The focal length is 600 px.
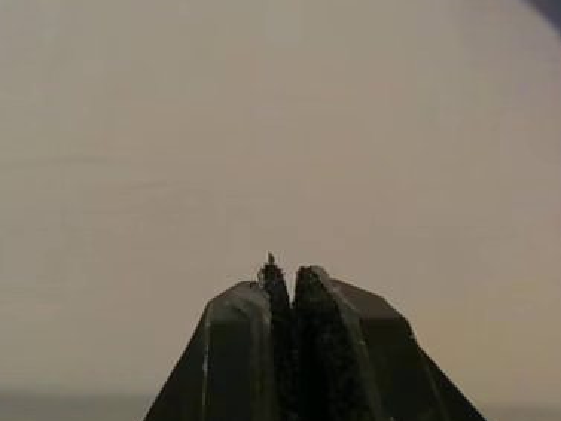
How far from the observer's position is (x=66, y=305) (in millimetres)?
195

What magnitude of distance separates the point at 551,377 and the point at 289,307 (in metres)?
0.130

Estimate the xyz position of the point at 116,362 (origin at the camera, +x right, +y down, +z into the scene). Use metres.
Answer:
(-0.053, 0.049, 0.188)

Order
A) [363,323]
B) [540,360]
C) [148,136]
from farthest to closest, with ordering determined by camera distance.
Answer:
[148,136] > [540,360] > [363,323]

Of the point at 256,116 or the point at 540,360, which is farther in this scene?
the point at 256,116

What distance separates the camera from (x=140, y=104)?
0.756ft

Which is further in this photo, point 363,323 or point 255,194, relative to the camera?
point 255,194

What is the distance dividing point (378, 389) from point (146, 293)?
0.462 feet

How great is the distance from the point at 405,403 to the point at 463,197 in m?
0.152

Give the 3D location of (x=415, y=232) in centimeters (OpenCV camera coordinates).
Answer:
(4.4, 0.8, 20.3)

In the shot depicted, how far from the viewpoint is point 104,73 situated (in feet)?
0.782

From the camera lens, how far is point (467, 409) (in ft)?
0.226

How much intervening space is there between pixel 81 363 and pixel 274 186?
0.088 metres

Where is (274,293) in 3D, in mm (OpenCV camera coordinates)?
(-1, 12, 88)

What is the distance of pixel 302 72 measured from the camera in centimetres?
23.6

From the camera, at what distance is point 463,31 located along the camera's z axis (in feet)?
0.796

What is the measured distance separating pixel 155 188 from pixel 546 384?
0.141m

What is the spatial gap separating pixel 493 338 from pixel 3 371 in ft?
0.513

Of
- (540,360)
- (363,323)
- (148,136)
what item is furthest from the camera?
(148,136)

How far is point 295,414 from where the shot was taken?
7.1 cm

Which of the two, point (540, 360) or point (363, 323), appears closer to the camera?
point (363, 323)

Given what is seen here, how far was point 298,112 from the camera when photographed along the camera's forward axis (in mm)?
227

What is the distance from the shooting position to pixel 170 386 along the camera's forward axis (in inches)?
2.70
